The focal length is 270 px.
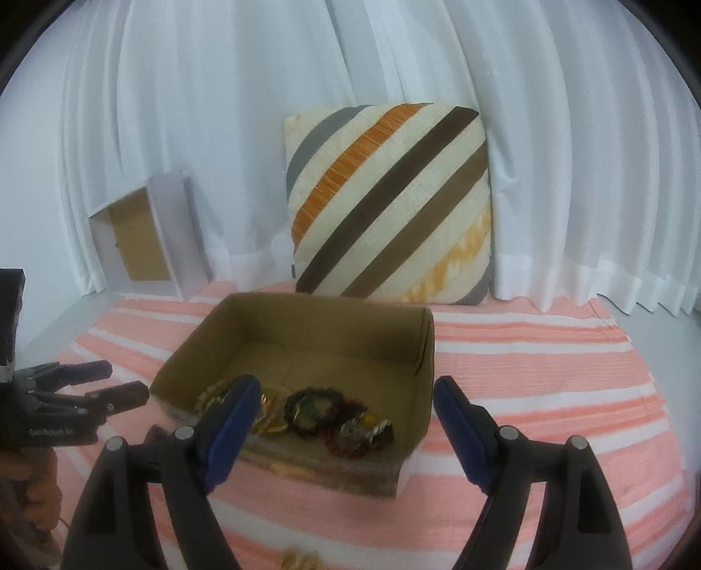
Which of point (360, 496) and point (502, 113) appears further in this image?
point (502, 113)

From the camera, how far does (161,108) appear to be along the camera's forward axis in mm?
429

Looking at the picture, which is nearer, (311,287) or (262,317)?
(262,317)

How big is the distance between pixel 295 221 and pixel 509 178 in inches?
15.80

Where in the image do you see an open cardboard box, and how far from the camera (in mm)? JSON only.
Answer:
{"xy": [307, 325], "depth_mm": 362}

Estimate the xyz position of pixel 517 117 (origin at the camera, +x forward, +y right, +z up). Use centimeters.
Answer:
(30.3, 29.2, 31.4)

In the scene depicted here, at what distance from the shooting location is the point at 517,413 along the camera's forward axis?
0.25m

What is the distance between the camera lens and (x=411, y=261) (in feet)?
1.43

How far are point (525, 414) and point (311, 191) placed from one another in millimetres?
475

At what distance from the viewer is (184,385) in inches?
11.21

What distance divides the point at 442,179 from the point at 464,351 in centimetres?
27.8

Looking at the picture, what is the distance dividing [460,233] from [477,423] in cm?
39.4

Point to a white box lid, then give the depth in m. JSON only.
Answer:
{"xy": [140, 237], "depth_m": 0.633}

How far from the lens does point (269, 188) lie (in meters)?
0.50

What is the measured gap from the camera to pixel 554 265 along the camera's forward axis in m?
0.37

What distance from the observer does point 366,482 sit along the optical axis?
6.99 inches

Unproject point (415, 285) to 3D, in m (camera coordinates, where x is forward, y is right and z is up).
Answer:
(0.454, 0.121, 0.029)

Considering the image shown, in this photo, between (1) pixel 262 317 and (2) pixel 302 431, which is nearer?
(2) pixel 302 431

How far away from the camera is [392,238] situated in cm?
42.8

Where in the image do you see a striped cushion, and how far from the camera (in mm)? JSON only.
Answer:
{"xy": [390, 206], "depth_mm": 414}
